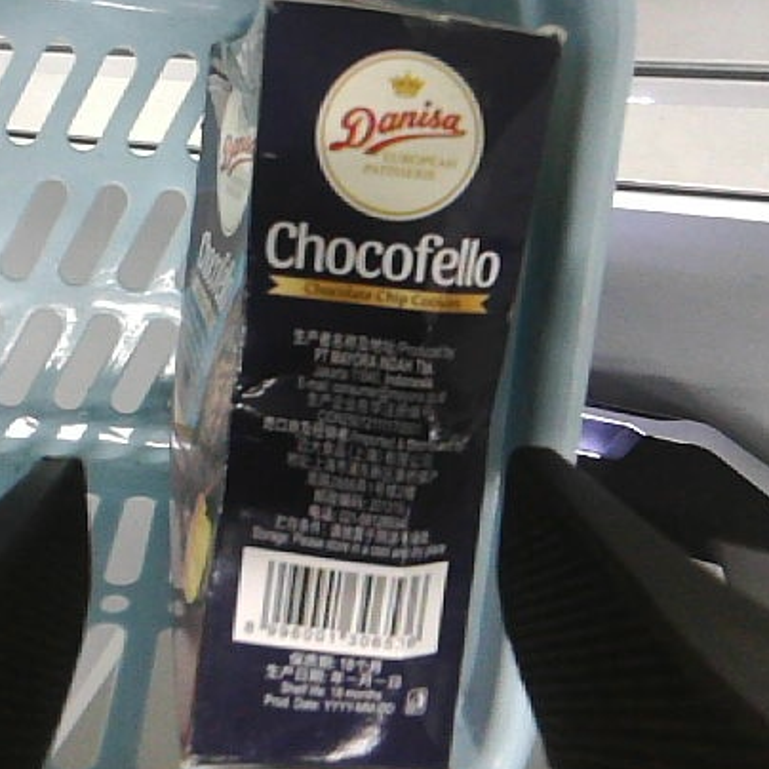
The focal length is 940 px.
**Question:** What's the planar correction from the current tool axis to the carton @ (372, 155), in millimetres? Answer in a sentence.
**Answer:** The sideways and vertical offset from the gripper's axis to the carton @ (372, 155) is 11 mm right and 42 mm up.

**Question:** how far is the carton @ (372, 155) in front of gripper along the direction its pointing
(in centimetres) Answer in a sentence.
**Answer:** The forward distance from the fingertips along the gripper's axis to the carton @ (372, 155) is 2.2 cm.

